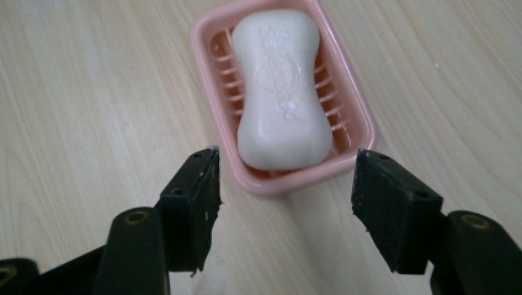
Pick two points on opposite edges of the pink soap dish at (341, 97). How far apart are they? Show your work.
Real size ≈ 8.4 cm
Opposite edges: (213, 114), (349, 65)
Size in the image = √((349 - 213)² + (114 - 65)²) = 145 px
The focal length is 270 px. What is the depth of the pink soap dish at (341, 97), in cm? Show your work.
Depth = focal length × real size / size in the image = 270 × 8.4 / 145 = 15.6 cm
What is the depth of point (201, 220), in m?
0.076
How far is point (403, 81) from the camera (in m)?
0.187
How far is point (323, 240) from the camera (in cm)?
16.9
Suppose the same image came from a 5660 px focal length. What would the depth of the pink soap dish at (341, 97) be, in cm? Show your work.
Depth = focal length × real size / size in the image = 5660 × 8.4 / 145 = 327.9 cm
